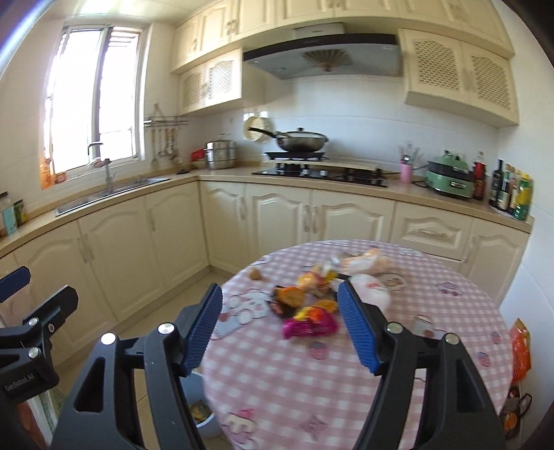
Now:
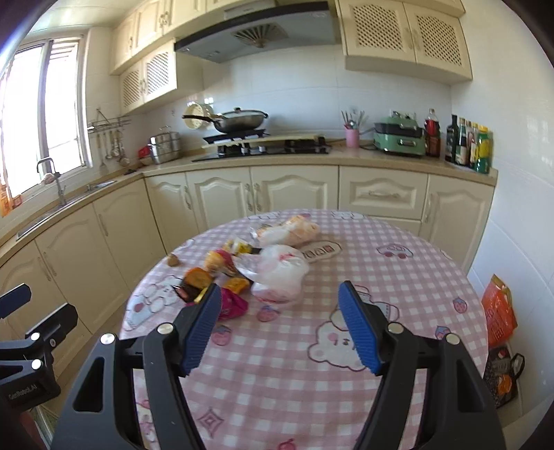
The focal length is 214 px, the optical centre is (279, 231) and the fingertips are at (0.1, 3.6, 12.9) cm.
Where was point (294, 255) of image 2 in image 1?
[379, 285]
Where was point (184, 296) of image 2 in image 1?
[279, 312]
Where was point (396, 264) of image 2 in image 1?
[450, 300]
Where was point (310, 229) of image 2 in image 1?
[385, 262]
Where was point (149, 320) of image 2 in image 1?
[238, 331]
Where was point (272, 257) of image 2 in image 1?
[363, 285]
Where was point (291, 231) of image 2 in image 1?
[374, 262]
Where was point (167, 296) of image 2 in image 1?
[254, 309]
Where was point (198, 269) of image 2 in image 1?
[294, 288]
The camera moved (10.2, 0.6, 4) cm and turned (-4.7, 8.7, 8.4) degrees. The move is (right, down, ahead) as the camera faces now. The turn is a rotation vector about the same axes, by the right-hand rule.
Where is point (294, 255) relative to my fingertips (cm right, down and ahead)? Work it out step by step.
Same point in image 1: (379, 285)
Lens distortion: too large to triangulate
Estimated depth ≈ 29.1 cm
Right of the camera = (x − centre x) × depth ÷ focal length = (294 − 279) × 29.1 ÷ 214 = 2.0 cm
Down from the camera = (y − centre y) × depth ÷ focal length = (255 − 231) × 29.1 ÷ 214 = 3.3 cm
From the fingertips = (right, down, depth) − fingertips = (2.0, 3.3, 29.1) − (0.1, 3.6, 12.9) = (1.9, -0.3, 16.2) cm
Between the fingers? no
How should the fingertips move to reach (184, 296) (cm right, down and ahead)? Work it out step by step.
Same point in image 1: (279, 312)
Lens distortion: too large to triangulate
Estimated depth ≈ 26.8 cm
Right of the camera ≈ -13.3 cm
Down from the camera ≈ 9.1 cm
From the fingertips = (right, down, depth) − fingertips = (-13.3, 9.1, 26.8) − (0.1, 3.6, 12.9) = (-13.4, 5.5, 13.9) cm
Between the fingers? no
